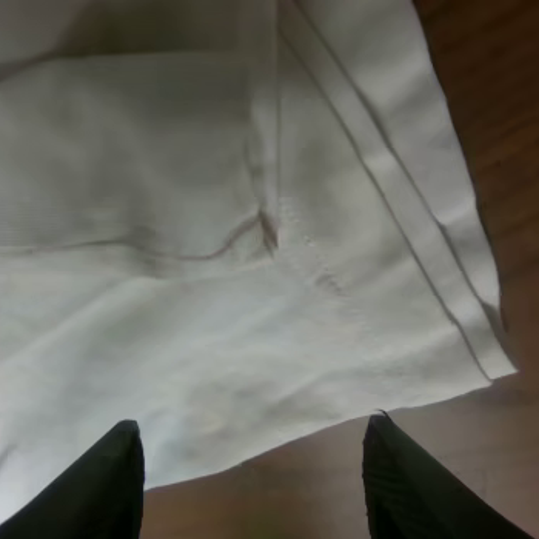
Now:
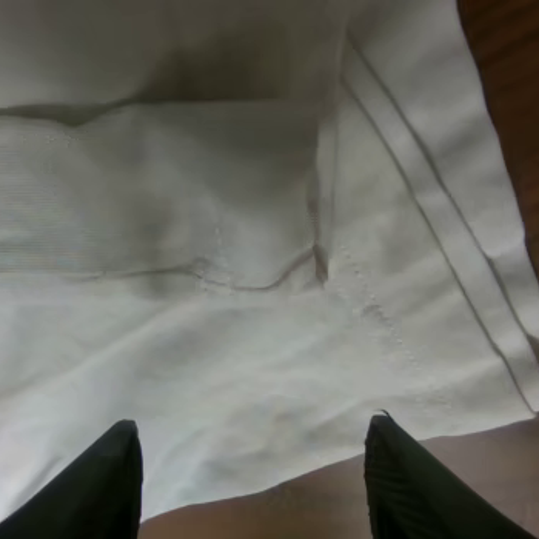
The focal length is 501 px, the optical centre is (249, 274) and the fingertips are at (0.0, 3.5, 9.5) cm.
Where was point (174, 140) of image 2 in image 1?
[100, 97]
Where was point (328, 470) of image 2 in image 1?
[291, 446]
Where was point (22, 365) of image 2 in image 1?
out of view
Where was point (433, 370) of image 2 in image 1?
[390, 341]
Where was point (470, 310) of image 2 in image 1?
[424, 278]
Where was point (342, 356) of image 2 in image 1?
[298, 329]
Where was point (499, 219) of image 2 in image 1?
[450, 183]
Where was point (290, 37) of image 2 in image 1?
out of view
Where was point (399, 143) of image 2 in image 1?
[344, 104]
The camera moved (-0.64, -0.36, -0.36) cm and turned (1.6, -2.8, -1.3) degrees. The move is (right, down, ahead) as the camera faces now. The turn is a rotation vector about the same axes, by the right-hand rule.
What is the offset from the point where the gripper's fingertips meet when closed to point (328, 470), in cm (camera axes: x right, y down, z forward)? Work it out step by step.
In image 1: (291, 446)
Lens distortion: small, but the parallax is too slight for a reliable depth
Estimated depth ≈ 17.1 cm
Right of the camera = (x − centre x) × depth ÷ focal length = (328 − 249) × 17.1 ÷ 501 = 2.7 cm
Down from the camera = (y − centre y) × depth ÷ focal length = (470 − 274) × 17.1 ÷ 501 = 6.7 cm
Offset = (right, down, depth) − fingertips = (2.7, 6.7, 17.1) − (0.0, 3.5, 9.5) = (2.7, 3.2, 7.6) cm
Between the fingers? no
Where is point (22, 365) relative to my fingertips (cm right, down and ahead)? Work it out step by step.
In image 1: out of view, so can't triangulate
Estimated depth ≈ 14.4 cm
Right of the camera = (x − centre x) × depth ÷ focal length = (22 − 249) × 14.4 ÷ 501 = -6.5 cm
Down from the camera = (y − centre y) × depth ÷ focal length = (365 − 274) × 14.4 ÷ 501 = 2.6 cm
Offset = (right, down, depth) − fingertips = (-6.5, 2.6, 14.4) − (0.0, 3.5, 9.5) = (-6.5, -0.9, 4.9) cm
Between the fingers? no
